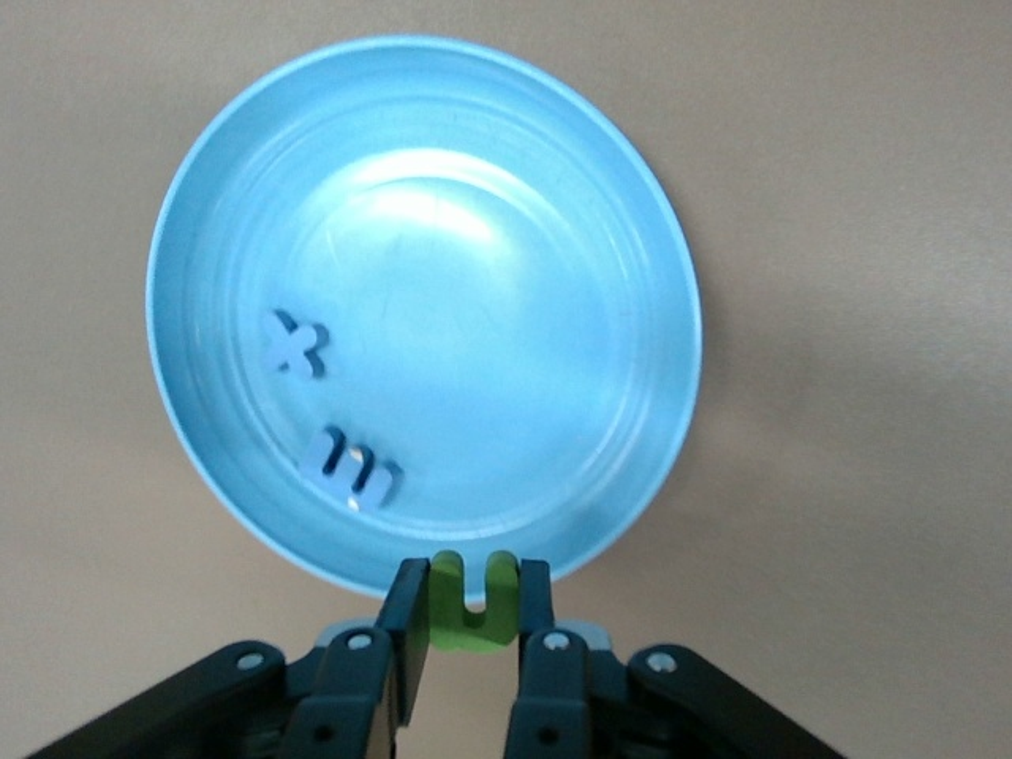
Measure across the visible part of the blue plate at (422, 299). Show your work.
Real size ≈ 19.6 cm
Edge pixels: (147, 317), (699, 317)
Size in pixels = 699 - 147 = 552 px
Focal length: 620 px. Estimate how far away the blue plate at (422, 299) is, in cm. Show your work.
Depth = focal length × real size / size in pixels = 620 × 19.6 / 552 = 22.0 cm
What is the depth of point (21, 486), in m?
0.286
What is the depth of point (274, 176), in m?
0.223
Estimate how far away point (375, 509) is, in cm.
25.1
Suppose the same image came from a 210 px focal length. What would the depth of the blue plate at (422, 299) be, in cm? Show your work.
Depth = focal length × real size / size in pixels = 210 × 19.6 / 552 = 7.5 cm
